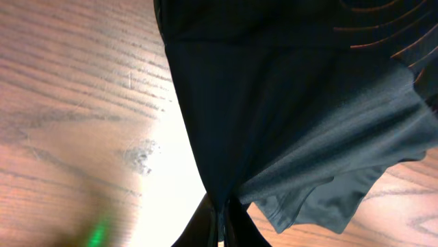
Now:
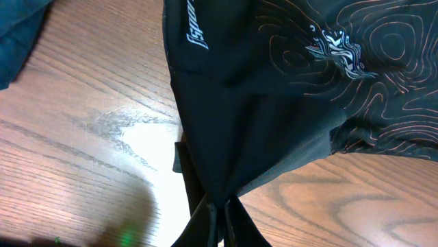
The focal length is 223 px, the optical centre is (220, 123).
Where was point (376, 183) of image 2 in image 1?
[411, 176]
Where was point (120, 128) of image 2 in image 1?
[23, 130]
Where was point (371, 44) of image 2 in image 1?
out of view
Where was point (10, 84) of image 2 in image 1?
out of view
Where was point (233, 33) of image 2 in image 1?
out of view
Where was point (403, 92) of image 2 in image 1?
out of view
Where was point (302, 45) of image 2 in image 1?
out of view
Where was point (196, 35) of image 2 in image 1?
out of view
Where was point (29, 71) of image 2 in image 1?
out of view
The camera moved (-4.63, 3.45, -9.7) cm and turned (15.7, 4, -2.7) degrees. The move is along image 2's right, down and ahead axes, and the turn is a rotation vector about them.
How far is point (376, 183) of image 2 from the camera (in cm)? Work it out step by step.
Match in image 1: (411, 176)
Lens distortion: small
Corrected for the turn = (411, 176) rotated by (-15.7, -4, 2.7) degrees = (401, 251)
Parallax in y = 251 - 183 = 68 px
Pixels from centre = 251 - 123 = 128 px
Depth = (focal length * move down - pixels from centre * move ahead) / parallax = (223 * 3.45 - 128 * (-9.7)) / 68 = (769.35 - (-1241.6)) / 68 = 2010.95 / 68 = 29.6 cm
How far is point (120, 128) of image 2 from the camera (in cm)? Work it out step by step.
Match in image 1: (23, 130)
Lens distortion: small
Corrected for the turn = (23, 130) rotated by (-15.7, -4, 2.7) degrees = (-18, 185)
Parallax in x = -18 - 120 = -138 px
Pixels from centre = -18 - 220 = -238 px
Depth = (focal length * move right - pixels from centre * move ahead) / parallax = (223 * (-4.63) - (-238) * (-9.7)) / (-138) = (-1032.49 - 2308.6) / (-138) = -3341.09 / (-138) = 24.2 cm
